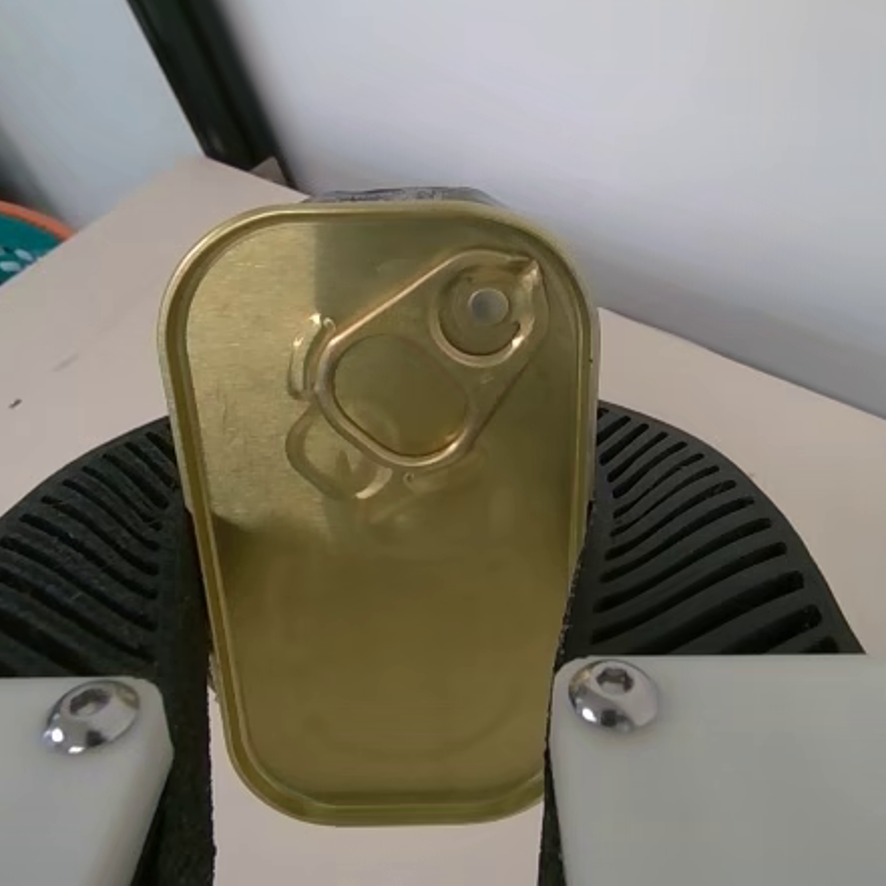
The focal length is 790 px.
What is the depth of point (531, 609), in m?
0.10
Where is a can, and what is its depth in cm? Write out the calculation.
Location: (380, 378)
Opposite edges: (189, 507), (585, 507)
Size in the image = 585 - 189 = 396 px
Physical size ≈ 4.8 cm
Depth = focal length * physical size / size in the image = 790 * 4.8 / 396 = 9.6 cm
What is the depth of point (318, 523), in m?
0.10
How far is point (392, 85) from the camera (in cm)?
47.2
